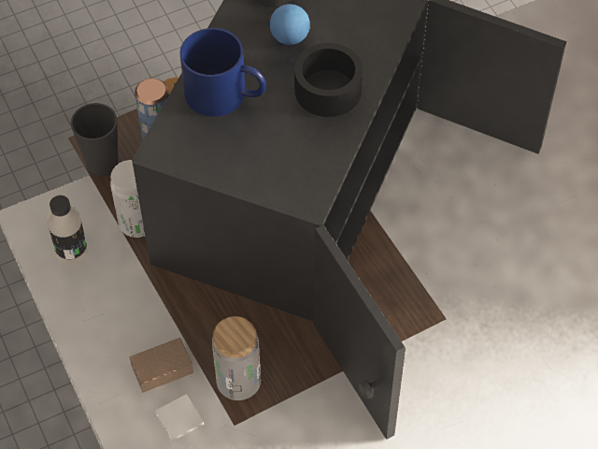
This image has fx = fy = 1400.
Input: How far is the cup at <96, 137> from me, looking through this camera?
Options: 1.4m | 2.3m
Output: 2.3m
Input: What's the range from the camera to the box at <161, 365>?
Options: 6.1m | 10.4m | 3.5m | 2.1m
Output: 2.1m
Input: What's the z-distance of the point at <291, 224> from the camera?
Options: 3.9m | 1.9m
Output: 1.9m
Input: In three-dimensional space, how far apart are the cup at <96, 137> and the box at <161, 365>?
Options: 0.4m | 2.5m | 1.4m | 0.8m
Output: 0.4m
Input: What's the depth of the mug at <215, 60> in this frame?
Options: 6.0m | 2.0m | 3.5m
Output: 2.0m
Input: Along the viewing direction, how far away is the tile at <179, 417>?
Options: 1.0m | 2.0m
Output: 2.0m
